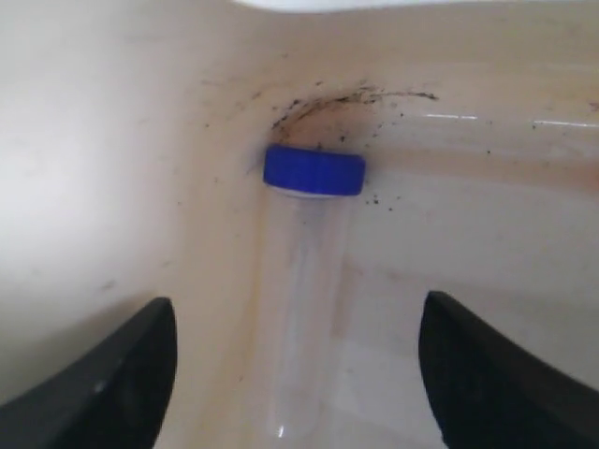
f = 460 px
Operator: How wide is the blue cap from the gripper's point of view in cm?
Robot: 1.3cm
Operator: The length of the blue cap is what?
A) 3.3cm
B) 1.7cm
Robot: A) 3.3cm
